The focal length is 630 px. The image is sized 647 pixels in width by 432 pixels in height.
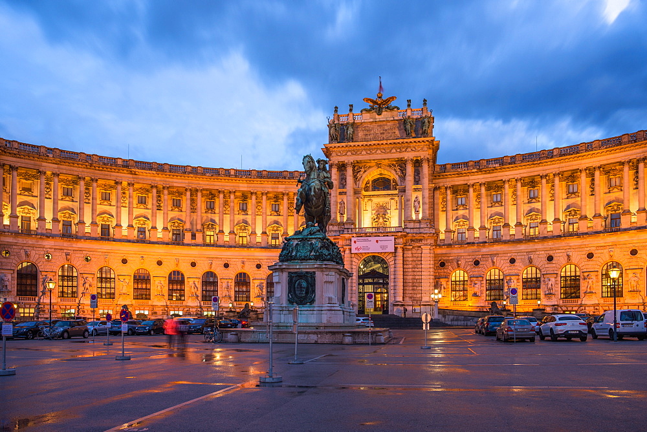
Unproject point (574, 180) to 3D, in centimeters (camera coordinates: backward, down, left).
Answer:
(-7694, -436, -3044)

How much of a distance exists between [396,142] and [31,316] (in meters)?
46.6

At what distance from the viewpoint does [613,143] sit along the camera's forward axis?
71938 millimetres

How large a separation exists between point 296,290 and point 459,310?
146 ft

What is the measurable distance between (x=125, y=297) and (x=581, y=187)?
5608cm

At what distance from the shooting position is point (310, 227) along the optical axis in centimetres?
3447

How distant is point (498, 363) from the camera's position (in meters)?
21.3

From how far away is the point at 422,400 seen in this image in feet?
42.4

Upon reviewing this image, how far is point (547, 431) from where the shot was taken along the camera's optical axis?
9.93 meters

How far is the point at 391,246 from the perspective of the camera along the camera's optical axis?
7519 cm

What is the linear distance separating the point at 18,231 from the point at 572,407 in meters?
72.1

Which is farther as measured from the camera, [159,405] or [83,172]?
[83,172]

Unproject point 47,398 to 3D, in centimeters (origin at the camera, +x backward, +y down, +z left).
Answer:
(-1359, 391, 592)

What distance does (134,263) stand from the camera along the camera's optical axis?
79.2m

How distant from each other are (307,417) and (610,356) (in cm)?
1687

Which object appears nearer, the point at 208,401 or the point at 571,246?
the point at 208,401

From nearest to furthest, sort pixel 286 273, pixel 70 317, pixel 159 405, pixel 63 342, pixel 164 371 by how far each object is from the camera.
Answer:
pixel 159 405 < pixel 164 371 < pixel 286 273 < pixel 63 342 < pixel 70 317

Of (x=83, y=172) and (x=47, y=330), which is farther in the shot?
(x=83, y=172)

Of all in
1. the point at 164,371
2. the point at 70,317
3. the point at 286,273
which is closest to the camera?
the point at 164,371

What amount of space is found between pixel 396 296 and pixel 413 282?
2.76m

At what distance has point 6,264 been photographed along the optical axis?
2736 inches

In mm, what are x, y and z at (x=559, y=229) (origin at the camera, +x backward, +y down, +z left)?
(-75562, 1581, -28118)

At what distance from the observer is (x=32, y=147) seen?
75000 millimetres
